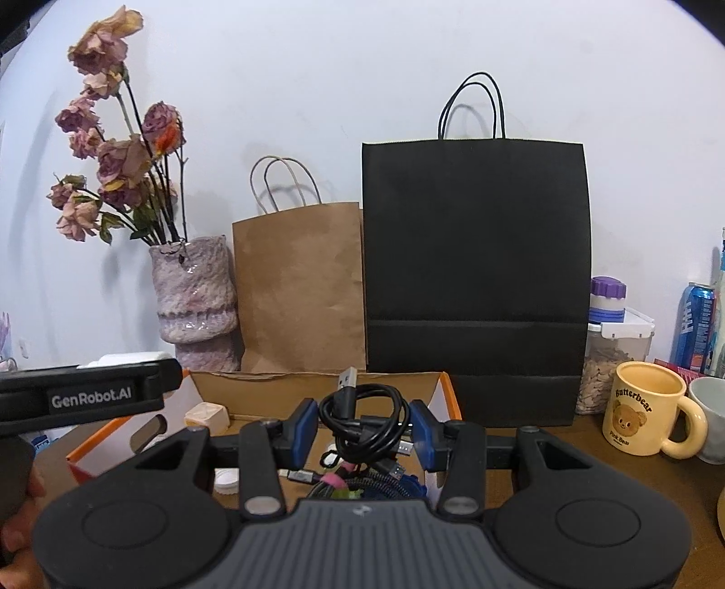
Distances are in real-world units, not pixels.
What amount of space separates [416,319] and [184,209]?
1.496ft

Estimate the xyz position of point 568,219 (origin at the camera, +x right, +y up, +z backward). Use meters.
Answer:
(0.214, 0.113, -0.293)

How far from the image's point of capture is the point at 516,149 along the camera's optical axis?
0.962 ft

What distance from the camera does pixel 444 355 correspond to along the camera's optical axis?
36.7cm

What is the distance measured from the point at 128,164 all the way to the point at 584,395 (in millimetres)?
637

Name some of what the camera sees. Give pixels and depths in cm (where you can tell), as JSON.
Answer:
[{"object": "silver plug", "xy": [347, 378], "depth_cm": 15.8}, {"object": "blue can", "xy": [693, 326]}, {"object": "purple-lidded jar", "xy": [607, 301], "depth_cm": 31.4}, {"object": "glossy yellow bear-print mug", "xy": [644, 412], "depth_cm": 24.9}, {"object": "glossy black USB cable coil", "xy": [363, 422]}]

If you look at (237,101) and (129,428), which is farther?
(237,101)

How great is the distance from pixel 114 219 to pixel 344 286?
1.234 ft

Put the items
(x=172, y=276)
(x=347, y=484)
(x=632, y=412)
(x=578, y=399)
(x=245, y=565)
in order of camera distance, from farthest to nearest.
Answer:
(x=172, y=276), (x=578, y=399), (x=632, y=412), (x=347, y=484), (x=245, y=565)

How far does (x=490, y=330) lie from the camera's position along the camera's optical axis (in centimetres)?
34.7

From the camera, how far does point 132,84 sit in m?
0.464

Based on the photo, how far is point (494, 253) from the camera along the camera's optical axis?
32.8 cm

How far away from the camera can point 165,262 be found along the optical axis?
0.408 metres

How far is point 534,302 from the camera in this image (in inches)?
12.86

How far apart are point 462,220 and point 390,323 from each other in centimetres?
13.7

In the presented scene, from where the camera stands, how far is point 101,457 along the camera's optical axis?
0.229 meters

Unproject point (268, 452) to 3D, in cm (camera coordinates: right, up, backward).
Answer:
(-2.4, -3.2, -7.8)

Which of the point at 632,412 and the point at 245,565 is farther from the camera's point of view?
the point at 632,412
